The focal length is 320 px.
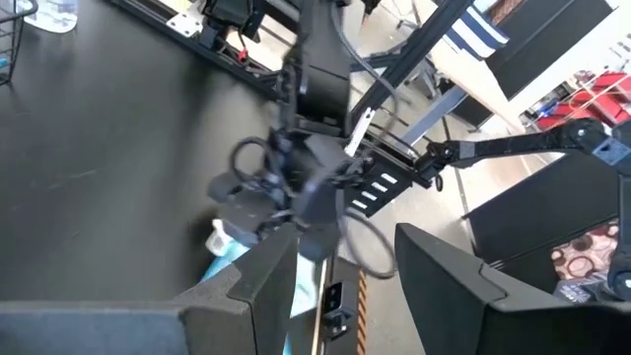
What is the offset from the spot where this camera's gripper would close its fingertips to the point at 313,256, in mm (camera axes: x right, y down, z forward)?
(-16, 73, 276)

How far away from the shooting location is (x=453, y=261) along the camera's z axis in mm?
76

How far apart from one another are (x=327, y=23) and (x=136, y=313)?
1.182 feet

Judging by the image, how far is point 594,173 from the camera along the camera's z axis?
2.003 meters

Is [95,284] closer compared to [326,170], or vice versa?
[326,170]

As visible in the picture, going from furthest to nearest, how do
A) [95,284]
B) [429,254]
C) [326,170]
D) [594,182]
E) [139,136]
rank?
[594,182] > [139,136] > [95,284] > [326,170] > [429,254]

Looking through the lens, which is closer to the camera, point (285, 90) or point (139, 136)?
point (285, 90)

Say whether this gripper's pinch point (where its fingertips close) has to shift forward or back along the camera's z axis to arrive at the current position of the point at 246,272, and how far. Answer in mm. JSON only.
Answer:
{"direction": "back", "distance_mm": 40}

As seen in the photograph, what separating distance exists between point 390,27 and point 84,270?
215.07 inches

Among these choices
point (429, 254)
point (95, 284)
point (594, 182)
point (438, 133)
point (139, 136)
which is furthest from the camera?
point (438, 133)

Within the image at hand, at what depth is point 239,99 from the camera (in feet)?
2.166

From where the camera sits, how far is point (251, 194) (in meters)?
0.383

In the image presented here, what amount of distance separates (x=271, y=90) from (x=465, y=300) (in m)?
0.712

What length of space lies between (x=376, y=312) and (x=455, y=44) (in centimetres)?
188.3

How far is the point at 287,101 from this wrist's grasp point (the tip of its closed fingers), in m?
0.240

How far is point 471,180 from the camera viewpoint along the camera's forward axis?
3381 mm

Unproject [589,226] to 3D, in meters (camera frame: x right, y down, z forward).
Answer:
(1.627, 0.274, 1.900)

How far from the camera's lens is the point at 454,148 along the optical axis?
2.521 ft

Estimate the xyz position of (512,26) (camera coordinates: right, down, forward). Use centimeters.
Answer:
(203.6, -162.3, 332.2)

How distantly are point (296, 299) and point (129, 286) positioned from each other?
214 mm

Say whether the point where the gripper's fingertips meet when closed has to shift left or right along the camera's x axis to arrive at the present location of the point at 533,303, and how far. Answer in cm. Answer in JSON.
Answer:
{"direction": "right", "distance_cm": 2.9}

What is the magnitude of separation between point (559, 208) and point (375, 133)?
1.940 metres

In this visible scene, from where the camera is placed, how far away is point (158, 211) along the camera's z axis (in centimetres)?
42.6

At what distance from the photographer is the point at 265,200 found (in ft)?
1.223

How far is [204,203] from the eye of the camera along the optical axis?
0.471 meters

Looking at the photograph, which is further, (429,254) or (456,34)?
(456,34)

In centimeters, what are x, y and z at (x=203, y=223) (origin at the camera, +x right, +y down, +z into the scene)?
(-16.2, 6.0, 45.1)
